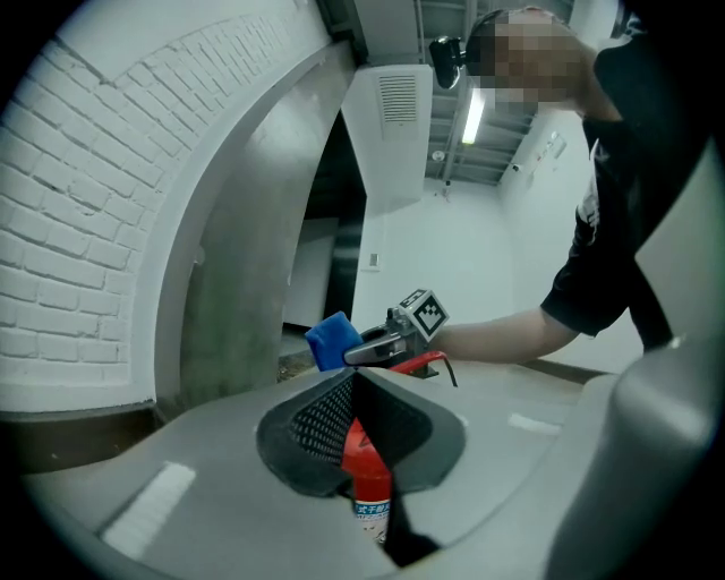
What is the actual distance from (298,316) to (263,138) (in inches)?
123.35

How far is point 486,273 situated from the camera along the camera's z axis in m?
2.272

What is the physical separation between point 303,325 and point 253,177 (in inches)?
119.93

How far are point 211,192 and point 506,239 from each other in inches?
137.82

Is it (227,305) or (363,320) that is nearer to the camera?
(227,305)

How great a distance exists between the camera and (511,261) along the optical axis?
7.213 feet

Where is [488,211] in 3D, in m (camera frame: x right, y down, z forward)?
(2.298, -1.330, 2.428)

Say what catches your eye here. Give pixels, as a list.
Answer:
- red cylinder [365,470]

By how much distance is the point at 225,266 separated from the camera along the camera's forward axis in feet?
1.239

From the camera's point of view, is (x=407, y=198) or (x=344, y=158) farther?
(x=407, y=198)

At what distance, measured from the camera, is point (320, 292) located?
123.02 inches

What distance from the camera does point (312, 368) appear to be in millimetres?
1359

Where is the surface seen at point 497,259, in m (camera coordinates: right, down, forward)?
(2.225, -0.427, 2.259)

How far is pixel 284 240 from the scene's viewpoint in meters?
0.600

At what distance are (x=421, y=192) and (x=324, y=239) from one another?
2.037 m

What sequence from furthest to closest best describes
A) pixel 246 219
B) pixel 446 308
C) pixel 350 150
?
pixel 446 308
pixel 350 150
pixel 246 219

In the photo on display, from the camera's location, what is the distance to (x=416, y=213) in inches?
107.22

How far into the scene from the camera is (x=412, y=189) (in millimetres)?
2548
